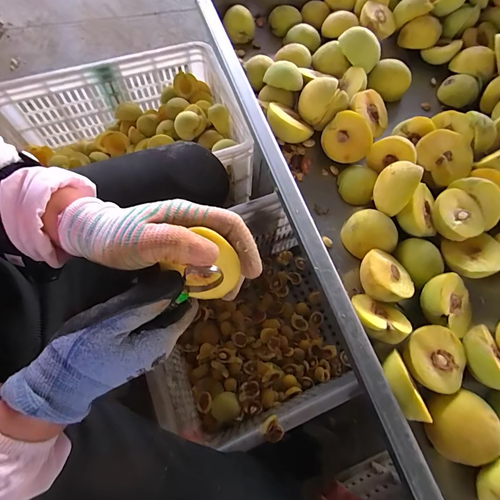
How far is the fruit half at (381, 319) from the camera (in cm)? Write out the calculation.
Edge pixels: (352, 305), (412, 327)
Real size ≈ 6.7 cm
Size in pixels = √((412 − 352)² + (327 − 305)²) = 64 px
Focal length ≈ 310 px
Distance from the camera = focal length × real size ÷ size in pixels = 310 × 6.7 ÷ 64 = 32.5 cm
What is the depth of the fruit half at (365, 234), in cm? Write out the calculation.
Edge pixels: (340, 234), (398, 234)
Real size ≈ 7.2 cm
Size in pixels = 398 − 340 = 58 px
Distance from the camera = focal length × real size ÷ size in pixels = 310 × 7.2 ÷ 58 = 38.5 cm
